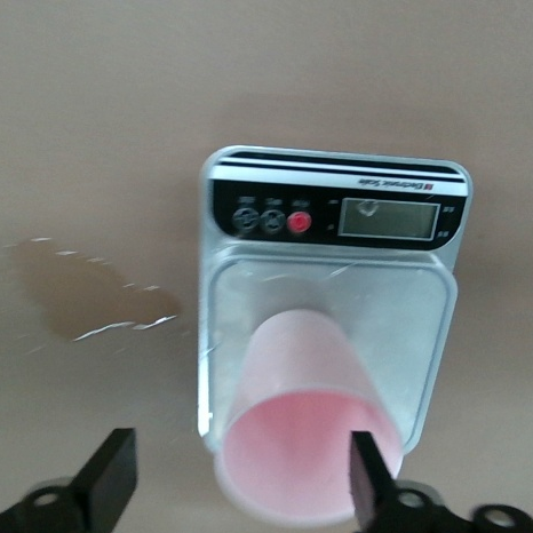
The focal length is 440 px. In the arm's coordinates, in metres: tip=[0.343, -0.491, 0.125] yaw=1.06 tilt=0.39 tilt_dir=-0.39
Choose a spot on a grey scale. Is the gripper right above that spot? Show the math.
Grey scale: at (246, 297)
Going straight down, the gripper lands at: (243, 397)
Gap right in the picture ≈ 0.003 m
Gap up in the picture ≈ 0.004 m
Picture right, in the arm's axes = (cos(yaw), sin(yaw)) = (cos(1.06), sin(1.06)) = (0.489, 0.872)
Picture up, in the arm's axes = (-sin(yaw), cos(yaw)) = (-0.872, 0.489)
Move = gap right × picture right + gap up × picture up = 0.003 × (0.489, 0.872) + 0.004 × (-0.872, 0.489) = (-0.002, 0.005) m
Goal = tip + move = (0.343, -0.491) + (-0.002, 0.005) = (0.341, -0.486) m
Length of the move = √((-0.002)² + 0.005²) = 0.005 m
Lined up (within 0.02 m)? 0.005 < 0.02, so yes
